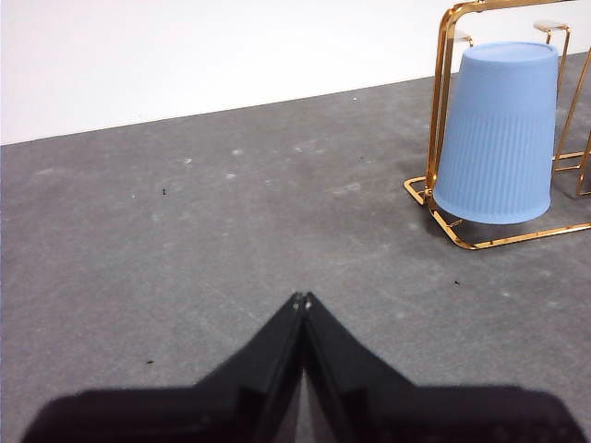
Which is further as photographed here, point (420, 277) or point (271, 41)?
point (271, 41)

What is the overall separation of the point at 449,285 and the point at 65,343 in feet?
0.894

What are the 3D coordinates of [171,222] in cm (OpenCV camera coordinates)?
(-12.8, 0.1, 41.0)

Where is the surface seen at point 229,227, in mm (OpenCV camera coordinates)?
(-69, 5, 395)

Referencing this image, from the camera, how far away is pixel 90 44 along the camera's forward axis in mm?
611

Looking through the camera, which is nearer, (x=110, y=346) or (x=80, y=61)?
(x=110, y=346)

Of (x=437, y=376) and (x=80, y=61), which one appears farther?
(x=80, y=61)

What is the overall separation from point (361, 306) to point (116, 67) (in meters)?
0.551

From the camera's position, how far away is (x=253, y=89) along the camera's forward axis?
0.705 m

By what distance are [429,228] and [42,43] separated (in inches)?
23.23

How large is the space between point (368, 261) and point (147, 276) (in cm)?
18.0

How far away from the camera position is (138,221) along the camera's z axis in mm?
416

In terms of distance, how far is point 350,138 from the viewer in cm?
55.1

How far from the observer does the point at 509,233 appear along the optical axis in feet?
1.156

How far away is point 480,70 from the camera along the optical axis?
0.260 m

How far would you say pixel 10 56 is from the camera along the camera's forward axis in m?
0.592

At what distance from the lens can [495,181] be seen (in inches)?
11.18
